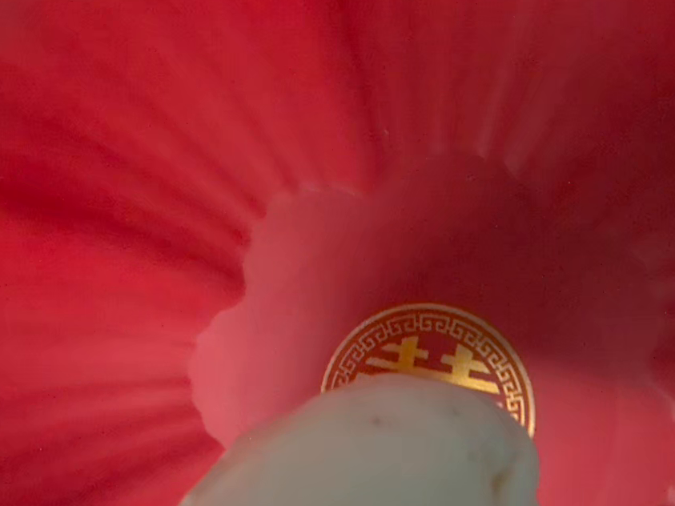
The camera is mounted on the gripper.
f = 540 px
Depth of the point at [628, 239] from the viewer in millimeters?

136 mm

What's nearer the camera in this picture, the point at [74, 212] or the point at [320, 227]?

The point at [74, 212]

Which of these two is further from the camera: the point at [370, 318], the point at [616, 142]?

The point at [370, 318]

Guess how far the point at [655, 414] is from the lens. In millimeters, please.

142 mm

